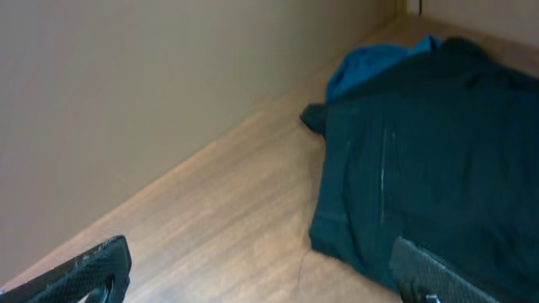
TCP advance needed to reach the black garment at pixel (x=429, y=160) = 21 cm
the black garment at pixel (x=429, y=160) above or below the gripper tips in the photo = above
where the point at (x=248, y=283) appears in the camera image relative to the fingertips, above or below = below
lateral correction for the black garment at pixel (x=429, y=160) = right
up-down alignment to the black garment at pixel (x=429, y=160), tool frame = down: 7 cm
